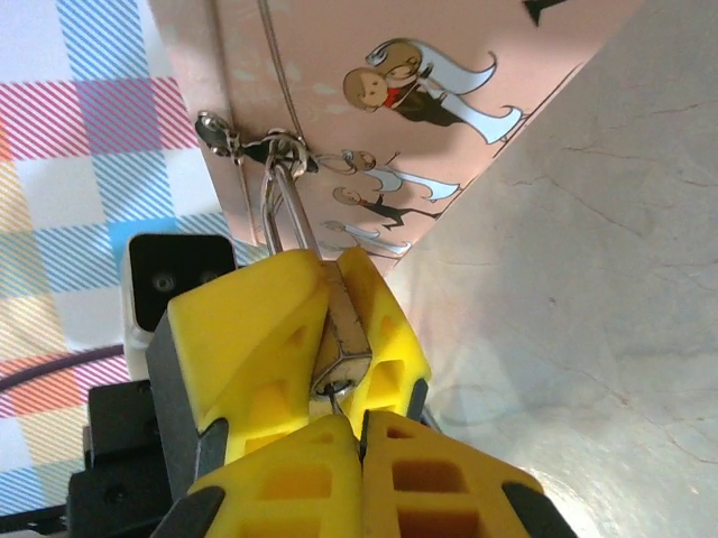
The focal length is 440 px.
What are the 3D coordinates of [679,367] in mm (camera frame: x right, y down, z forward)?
(111, 33, 149)

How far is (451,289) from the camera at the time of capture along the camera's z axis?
332mm

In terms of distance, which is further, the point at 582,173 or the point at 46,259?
the point at 46,259

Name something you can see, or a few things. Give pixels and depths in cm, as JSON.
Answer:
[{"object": "key", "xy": [336, 388], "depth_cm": 9.8}]

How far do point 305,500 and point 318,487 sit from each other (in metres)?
0.012

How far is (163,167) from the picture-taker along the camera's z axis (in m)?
0.577

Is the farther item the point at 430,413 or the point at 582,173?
the point at 430,413

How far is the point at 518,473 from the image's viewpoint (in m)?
0.065

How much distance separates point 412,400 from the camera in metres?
0.115

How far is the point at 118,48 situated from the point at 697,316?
0.623 meters

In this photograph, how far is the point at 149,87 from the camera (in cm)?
54.8

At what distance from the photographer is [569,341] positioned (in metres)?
0.204

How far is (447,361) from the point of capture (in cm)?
35.9

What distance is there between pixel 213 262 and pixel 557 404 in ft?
0.586

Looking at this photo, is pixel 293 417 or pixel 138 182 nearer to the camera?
pixel 293 417

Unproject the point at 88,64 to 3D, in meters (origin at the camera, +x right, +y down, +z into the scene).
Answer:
(-0.320, -0.249, 0.526)

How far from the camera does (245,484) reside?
0.207ft

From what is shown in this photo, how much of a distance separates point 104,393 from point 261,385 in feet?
0.249
